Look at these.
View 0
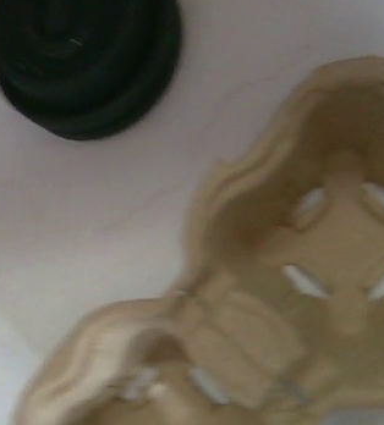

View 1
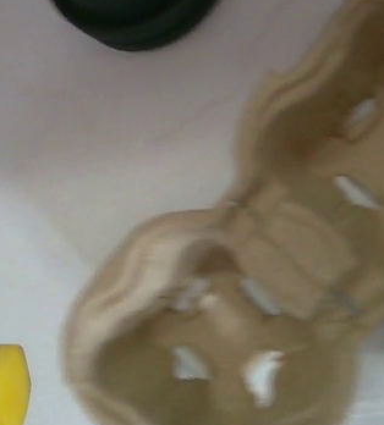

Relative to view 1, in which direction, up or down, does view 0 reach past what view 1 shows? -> up
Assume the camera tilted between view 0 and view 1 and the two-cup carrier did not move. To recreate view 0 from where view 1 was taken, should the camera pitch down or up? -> up
